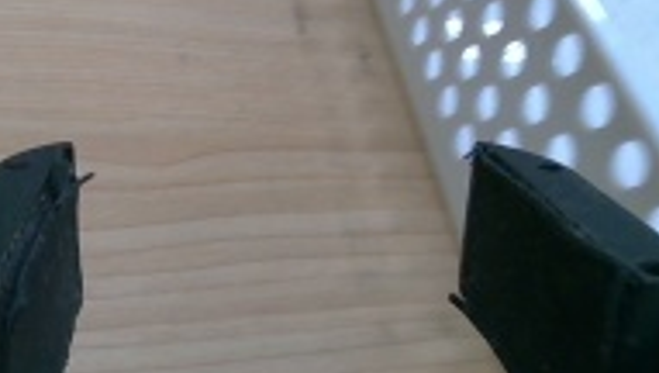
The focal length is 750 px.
(1) What's the distance from my viewpoint to the basket @ (567, 36)?
Solution: 16.9cm
(2) More than 50cm between the camera and the spot at (405, 271)?
Solution: no
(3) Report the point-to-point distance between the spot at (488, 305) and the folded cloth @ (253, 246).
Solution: I can't see the folded cloth here.
(4) Which sits further from the lens, the spot at (236, 32) or the spot at (1, 250)?
Solution: the spot at (236, 32)
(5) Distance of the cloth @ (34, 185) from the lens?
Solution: I can't find the cloth in this picture.
